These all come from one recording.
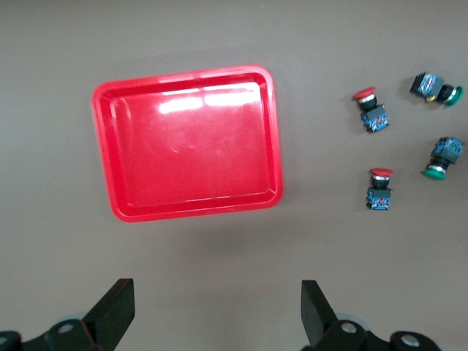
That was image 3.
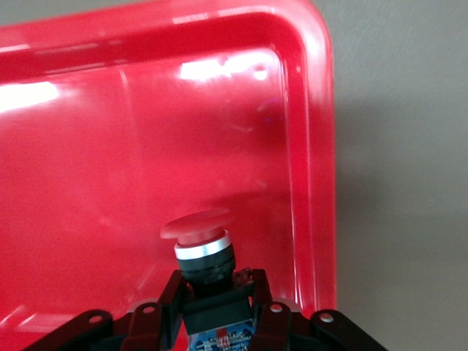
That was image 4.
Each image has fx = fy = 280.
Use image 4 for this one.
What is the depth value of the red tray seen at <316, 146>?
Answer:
15.9 centimeters
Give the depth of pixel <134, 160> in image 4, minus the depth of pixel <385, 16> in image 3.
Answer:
-31.5 centimeters
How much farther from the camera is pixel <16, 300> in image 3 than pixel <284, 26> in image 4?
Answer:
45.6 centimeters
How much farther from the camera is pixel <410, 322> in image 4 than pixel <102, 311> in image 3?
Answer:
8.8 centimeters
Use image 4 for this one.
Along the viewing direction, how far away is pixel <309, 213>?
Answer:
17.6 centimeters
